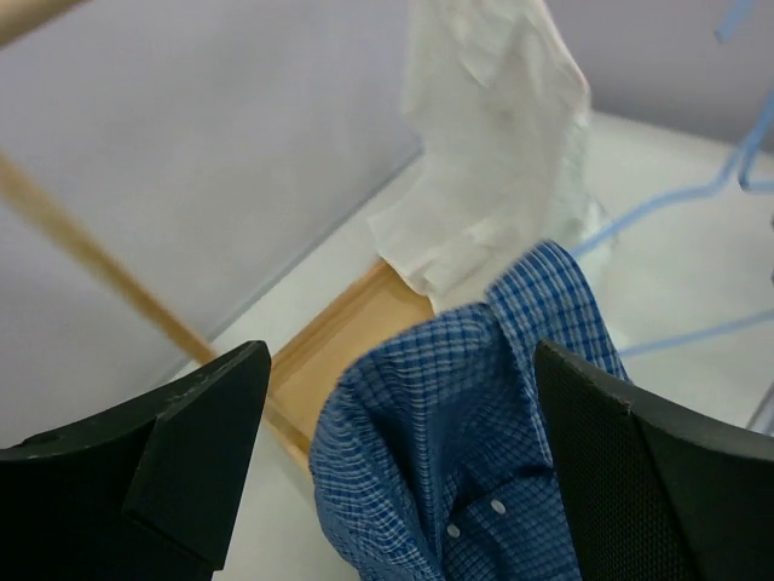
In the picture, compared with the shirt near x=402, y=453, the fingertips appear higher.
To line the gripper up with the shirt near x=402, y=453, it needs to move 0.4 cm right.
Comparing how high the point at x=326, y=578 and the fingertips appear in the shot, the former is lower.
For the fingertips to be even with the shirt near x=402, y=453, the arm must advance 1.9 cm.
